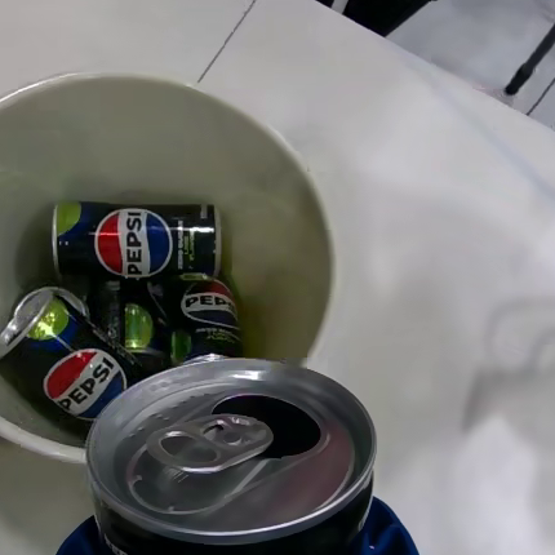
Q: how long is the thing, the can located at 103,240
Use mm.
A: about 104 mm
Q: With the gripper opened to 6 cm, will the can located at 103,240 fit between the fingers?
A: yes
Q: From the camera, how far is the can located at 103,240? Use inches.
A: about 12.4 in
